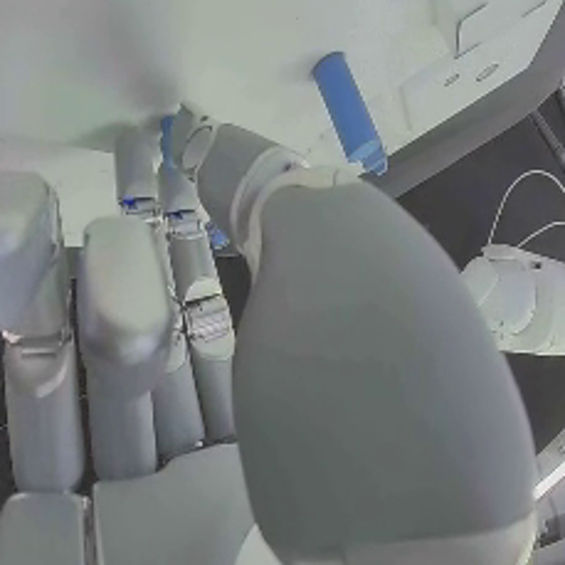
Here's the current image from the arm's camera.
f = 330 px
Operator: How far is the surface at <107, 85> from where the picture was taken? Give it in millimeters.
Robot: About 103 millimeters
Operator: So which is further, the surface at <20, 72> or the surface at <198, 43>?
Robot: The surface at <198, 43>
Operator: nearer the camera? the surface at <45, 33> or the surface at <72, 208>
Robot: The surface at <45, 33>
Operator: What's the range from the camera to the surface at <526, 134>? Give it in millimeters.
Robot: About 639 millimeters
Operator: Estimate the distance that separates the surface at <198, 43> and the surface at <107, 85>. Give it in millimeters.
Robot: About 37 millimeters
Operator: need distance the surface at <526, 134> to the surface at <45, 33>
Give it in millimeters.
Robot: About 894 millimeters
